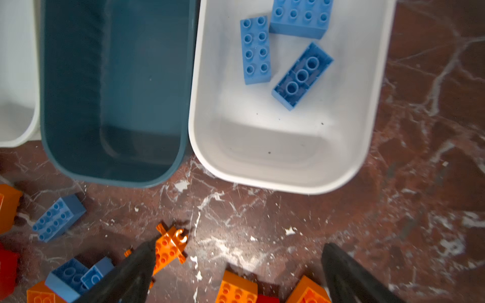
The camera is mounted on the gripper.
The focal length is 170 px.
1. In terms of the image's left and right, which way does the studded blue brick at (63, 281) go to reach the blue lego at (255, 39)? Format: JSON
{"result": "right"}
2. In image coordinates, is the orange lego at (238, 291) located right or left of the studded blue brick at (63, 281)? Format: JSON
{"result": "right"}
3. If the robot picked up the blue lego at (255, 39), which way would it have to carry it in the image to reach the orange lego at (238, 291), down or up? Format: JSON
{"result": "down"}
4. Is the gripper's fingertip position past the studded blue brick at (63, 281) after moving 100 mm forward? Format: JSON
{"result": true}
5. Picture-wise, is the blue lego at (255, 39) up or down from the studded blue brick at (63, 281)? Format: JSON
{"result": "up"}
